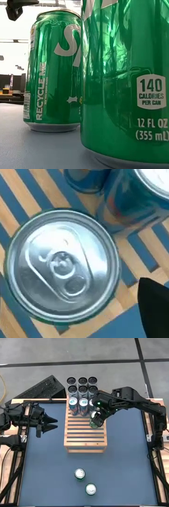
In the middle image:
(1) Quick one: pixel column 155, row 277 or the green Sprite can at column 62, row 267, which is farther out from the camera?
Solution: Pixel column 155, row 277.
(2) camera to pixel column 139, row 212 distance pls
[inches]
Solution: About 5.7 in.
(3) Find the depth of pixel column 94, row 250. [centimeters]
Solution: About 10.2 cm.
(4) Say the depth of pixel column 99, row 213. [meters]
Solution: About 0.221 m.
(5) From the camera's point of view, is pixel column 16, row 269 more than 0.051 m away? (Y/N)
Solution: Y.
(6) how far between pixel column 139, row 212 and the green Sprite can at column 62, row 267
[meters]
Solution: About 0.068 m.
